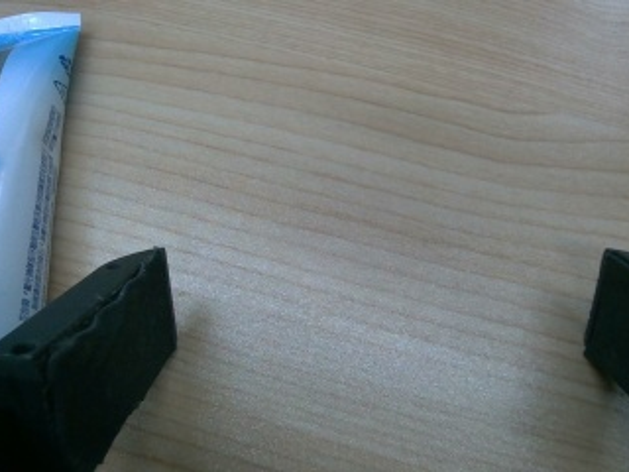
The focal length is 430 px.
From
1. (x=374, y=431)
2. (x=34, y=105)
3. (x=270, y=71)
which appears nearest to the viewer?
(x=374, y=431)

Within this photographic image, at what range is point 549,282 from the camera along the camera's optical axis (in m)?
0.10

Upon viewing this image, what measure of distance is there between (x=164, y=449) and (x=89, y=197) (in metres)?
0.07

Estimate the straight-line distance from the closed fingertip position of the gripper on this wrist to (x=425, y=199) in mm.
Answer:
21

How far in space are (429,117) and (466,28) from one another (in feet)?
0.14

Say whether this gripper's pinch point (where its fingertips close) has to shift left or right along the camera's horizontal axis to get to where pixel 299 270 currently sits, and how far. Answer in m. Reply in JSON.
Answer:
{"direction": "left", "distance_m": 0.019}

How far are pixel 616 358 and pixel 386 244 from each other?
0.175 feet

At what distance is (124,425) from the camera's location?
9.2 cm

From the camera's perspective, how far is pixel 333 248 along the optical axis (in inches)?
4.22

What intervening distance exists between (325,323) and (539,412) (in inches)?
1.98

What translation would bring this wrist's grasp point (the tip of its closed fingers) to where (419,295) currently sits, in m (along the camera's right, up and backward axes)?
(0.009, -0.008, 0.011)

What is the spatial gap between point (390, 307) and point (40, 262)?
8.0 cm

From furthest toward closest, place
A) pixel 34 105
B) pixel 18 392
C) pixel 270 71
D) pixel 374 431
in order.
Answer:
pixel 270 71 > pixel 34 105 > pixel 374 431 > pixel 18 392

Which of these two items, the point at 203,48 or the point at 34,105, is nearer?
the point at 34,105

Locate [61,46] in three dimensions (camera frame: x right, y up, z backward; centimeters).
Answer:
(-7.5, 5.7, -13.2)

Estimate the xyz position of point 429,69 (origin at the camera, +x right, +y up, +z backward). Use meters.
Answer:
(0.036, 0.052, -0.132)

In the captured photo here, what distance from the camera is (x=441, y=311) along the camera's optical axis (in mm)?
99

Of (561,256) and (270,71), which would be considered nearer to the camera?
(561,256)

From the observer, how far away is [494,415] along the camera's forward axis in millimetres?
89

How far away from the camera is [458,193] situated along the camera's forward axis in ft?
0.37

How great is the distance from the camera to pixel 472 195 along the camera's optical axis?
0.11 m

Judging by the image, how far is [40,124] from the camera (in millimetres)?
113

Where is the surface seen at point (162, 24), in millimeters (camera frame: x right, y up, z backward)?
(-52, 72, -148)

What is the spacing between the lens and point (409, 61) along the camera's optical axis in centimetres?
13.4

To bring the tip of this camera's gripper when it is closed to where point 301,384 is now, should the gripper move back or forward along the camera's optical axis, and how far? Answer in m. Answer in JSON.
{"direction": "back", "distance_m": 0.018}
